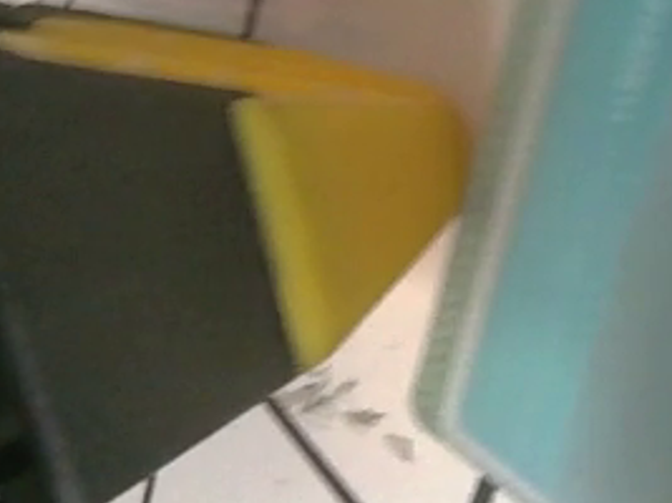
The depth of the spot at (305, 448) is 196 millimeters.
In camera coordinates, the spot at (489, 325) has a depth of 150 millimeters.
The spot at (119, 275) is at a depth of 121 millimeters.
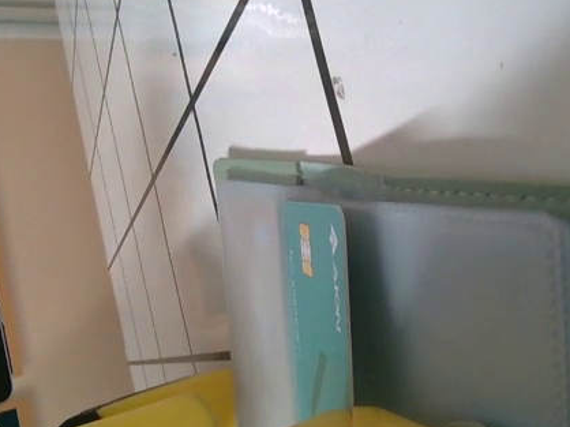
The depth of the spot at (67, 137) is 656 millimeters.
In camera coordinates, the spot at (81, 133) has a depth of 609 millimeters.
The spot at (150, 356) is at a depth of 423 millimeters.
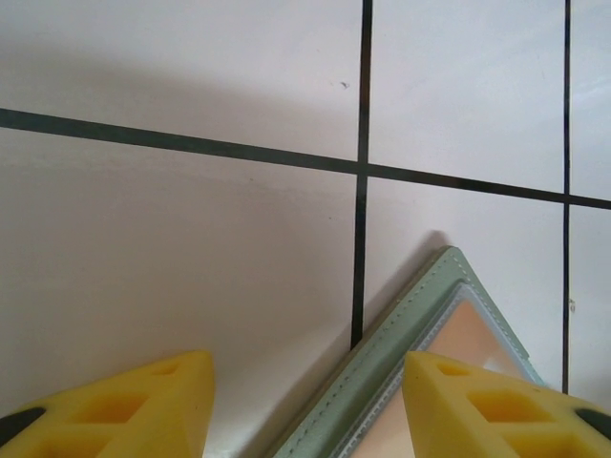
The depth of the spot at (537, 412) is 64 millimeters.
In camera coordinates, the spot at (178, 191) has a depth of 93 millimeters.
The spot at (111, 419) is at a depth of 72 millimeters.
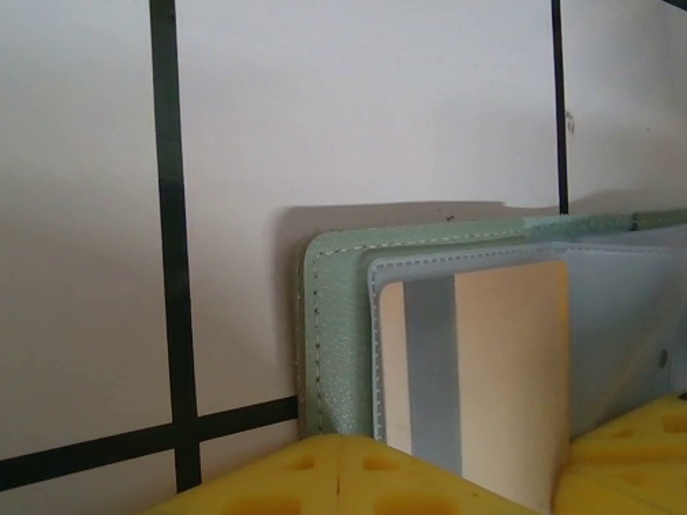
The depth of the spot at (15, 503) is 68 millimeters.
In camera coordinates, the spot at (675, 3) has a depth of 174 millimeters.
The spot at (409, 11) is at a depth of 108 millimeters.
